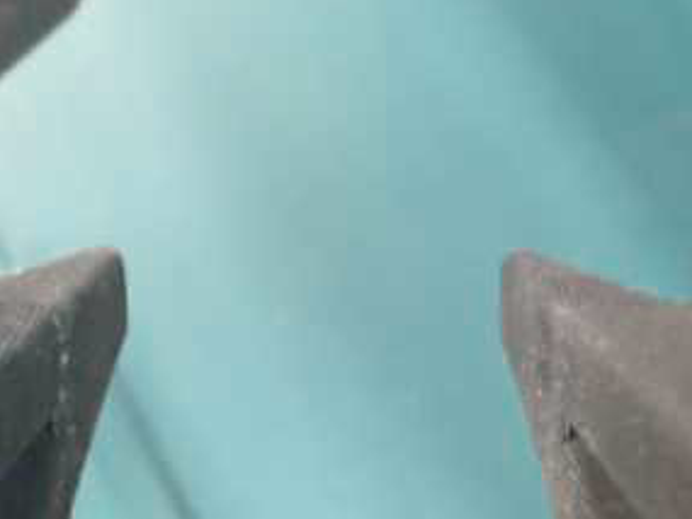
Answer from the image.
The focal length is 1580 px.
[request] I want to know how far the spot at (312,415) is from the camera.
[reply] Approximately 41.9 cm.
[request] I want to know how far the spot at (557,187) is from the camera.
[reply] Approximately 47.9 cm.
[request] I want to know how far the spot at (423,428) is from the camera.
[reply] Approximately 42.8 cm.
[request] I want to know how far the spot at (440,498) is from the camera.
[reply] Approximately 41.9 cm.
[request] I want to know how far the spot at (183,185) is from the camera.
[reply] Approximately 44.0 cm.
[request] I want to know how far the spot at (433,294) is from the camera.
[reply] Approximately 44.9 cm.
